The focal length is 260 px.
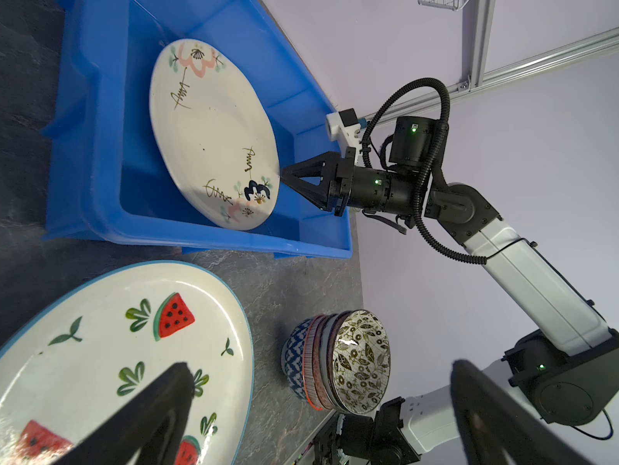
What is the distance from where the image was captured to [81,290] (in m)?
0.159

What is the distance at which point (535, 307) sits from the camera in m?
0.327

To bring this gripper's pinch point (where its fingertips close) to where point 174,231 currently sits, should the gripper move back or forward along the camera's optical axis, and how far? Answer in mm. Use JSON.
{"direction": "forward", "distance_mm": 60}

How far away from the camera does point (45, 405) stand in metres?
0.152

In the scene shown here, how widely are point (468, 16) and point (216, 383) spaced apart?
802 mm

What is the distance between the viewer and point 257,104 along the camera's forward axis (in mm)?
370

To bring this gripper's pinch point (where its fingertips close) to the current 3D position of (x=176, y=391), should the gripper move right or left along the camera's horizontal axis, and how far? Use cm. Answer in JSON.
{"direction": "left", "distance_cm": 4.5}

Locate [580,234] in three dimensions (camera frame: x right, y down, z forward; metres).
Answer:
(0.646, 0.004, 0.608)

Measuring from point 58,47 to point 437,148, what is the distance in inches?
15.03

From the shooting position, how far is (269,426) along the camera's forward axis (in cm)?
34.8

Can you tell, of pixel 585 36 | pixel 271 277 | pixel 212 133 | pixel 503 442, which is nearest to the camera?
pixel 503 442

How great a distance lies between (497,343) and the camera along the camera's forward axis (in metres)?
0.643

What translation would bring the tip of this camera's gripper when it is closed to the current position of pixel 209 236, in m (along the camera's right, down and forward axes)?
(-0.068, -0.047, 0.083)

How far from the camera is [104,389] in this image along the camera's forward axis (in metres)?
0.177

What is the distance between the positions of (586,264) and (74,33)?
90.8cm

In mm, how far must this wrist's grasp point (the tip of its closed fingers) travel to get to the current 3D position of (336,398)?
260

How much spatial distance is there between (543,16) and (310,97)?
59.8cm

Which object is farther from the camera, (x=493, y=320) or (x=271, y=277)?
(x=493, y=320)

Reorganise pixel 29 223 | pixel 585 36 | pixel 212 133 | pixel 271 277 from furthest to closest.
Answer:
1. pixel 585 36
2. pixel 271 277
3. pixel 212 133
4. pixel 29 223

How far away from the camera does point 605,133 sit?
2.006 ft

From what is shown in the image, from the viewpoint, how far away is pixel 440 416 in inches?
15.97

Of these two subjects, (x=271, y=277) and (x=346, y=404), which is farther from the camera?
(x=271, y=277)

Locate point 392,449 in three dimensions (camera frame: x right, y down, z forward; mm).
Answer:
(136, 331, 430)

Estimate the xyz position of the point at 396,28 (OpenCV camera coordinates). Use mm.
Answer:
(201, -436, 589)

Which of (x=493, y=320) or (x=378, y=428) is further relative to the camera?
(x=493, y=320)

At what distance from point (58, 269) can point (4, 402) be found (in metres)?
0.075

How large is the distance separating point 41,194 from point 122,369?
0.124 m
